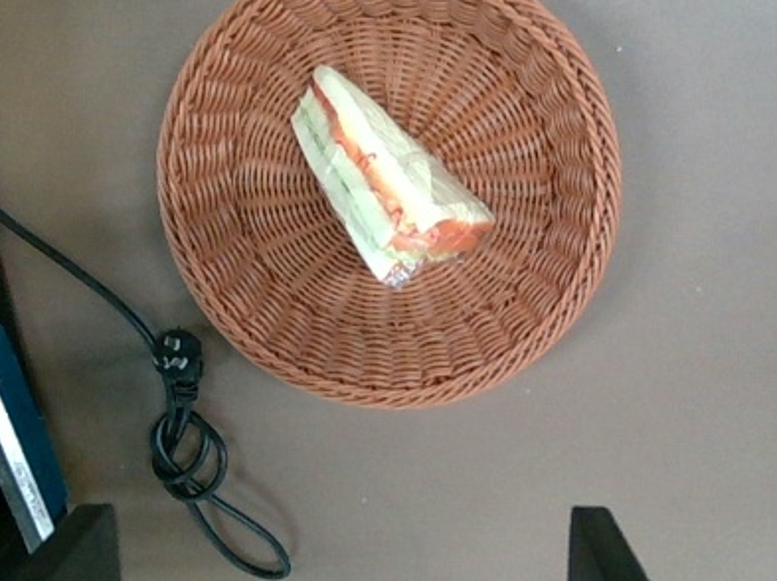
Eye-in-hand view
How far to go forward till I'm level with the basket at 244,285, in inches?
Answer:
About 14.7 inches, forward only.
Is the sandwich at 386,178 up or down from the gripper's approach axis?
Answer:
The gripper should go up.
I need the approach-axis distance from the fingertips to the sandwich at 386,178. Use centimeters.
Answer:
27.8 centimeters or so.
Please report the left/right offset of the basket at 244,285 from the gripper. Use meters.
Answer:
Roughly 0.099 meters to the left.
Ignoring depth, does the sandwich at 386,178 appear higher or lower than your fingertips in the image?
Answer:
The sandwich at 386,178 is higher in the image.
